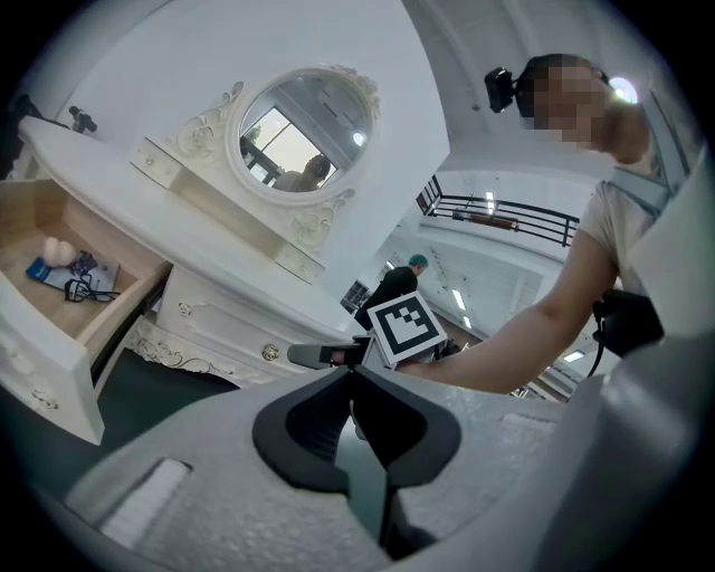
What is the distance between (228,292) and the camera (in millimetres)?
221

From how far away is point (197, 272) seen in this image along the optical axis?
0.187 meters

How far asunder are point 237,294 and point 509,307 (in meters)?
4.223

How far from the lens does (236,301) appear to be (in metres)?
0.238

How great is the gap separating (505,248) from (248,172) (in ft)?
9.549

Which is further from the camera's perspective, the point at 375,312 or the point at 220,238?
the point at 220,238

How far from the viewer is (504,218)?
213.2 cm

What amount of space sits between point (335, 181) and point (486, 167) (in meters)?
4.286

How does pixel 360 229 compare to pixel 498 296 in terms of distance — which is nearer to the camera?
pixel 360 229

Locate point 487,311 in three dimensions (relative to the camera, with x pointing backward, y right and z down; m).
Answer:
(-3.529, 3.299, 0.701)

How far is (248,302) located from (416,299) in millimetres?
242

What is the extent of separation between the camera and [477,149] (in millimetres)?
2827

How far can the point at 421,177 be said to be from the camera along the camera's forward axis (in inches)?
34.50

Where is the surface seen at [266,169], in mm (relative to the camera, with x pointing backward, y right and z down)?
(-509, -323, -418)

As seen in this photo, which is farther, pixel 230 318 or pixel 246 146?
pixel 246 146

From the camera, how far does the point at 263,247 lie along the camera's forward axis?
509mm

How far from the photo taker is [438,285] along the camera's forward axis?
4298mm
